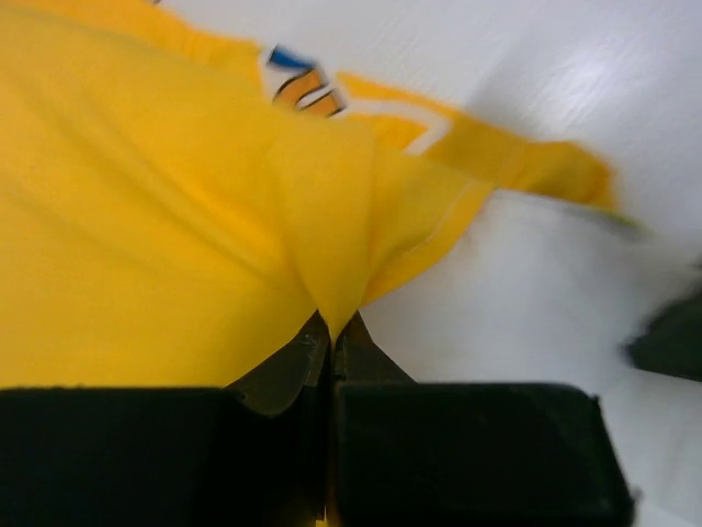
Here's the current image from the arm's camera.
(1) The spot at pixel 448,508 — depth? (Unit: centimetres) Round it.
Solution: ~3 centimetres
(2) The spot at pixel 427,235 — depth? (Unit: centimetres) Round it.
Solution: ~20 centimetres
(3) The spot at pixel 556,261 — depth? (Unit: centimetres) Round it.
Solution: ~21 centimetres
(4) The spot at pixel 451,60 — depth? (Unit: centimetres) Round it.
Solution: ~22 centimetres
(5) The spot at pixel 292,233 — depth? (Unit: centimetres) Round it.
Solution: ~18 centimetres
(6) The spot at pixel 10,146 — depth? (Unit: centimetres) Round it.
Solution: ~20 centimetres
